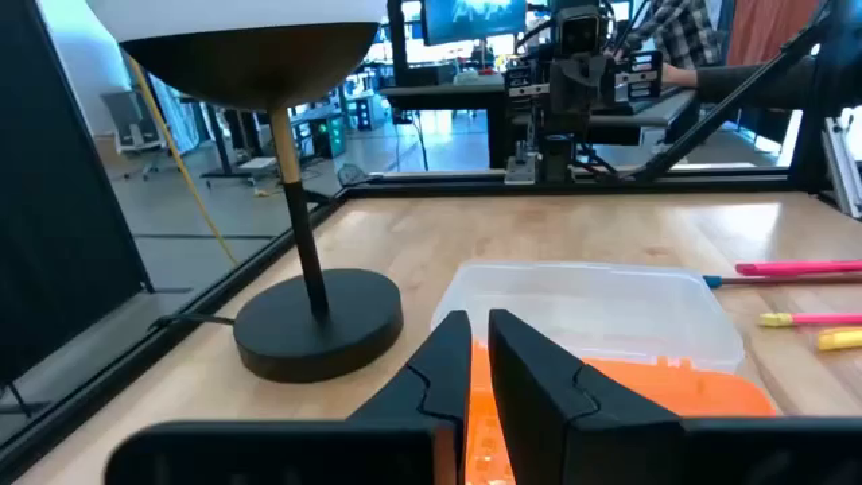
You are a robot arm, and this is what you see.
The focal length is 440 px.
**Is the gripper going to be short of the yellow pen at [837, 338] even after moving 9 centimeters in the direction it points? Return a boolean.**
True

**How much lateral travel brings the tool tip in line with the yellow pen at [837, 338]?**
296 millimeters to the right.

